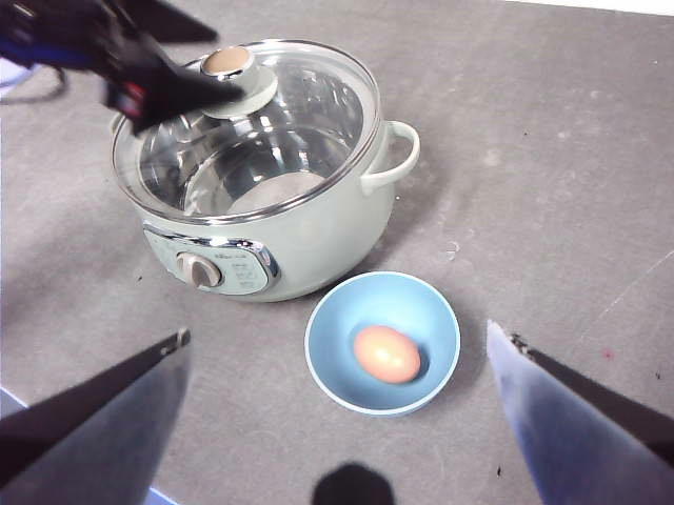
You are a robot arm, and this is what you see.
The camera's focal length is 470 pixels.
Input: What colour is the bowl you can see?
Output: The bowl is light blue.
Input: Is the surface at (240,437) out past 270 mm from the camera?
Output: yes
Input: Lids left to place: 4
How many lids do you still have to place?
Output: I still have 4 lids to place.
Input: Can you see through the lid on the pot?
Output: Yes, it's clear
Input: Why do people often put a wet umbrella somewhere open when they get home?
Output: They leave it open to the air so that it can dry out.
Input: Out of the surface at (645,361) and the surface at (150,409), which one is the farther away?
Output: the surface at (645,361)
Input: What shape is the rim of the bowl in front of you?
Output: Round, like a circle
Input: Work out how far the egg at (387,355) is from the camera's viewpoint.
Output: about 378 mm
